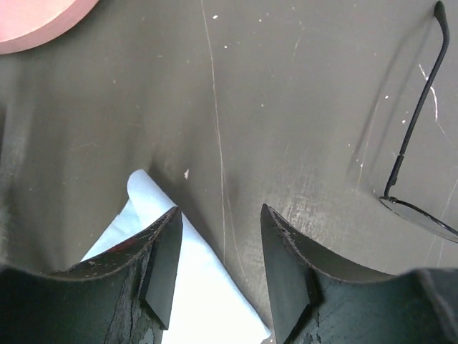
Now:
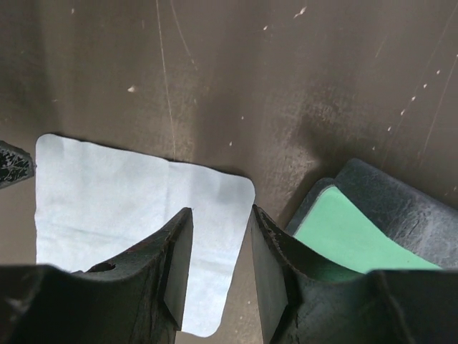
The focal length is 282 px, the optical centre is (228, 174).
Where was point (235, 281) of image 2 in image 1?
out of view
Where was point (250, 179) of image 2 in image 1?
out of view
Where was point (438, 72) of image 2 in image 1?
hidden
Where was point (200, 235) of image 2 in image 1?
out of view
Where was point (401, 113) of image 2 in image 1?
hidden
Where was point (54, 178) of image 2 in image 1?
out of view
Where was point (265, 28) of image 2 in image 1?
hidden
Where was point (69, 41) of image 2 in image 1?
hidden
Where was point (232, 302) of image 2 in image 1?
out of view
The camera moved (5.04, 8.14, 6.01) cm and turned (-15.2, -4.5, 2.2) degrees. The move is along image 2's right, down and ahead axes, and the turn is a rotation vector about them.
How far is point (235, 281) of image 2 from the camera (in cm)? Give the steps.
In image 1: out of view, so can't triangulate
Depth by eye ≈ 19.9 cm
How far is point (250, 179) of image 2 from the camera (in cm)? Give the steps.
In image 1: out of view, so can't triangulate
Depth by eye ≈ 17.3 cm
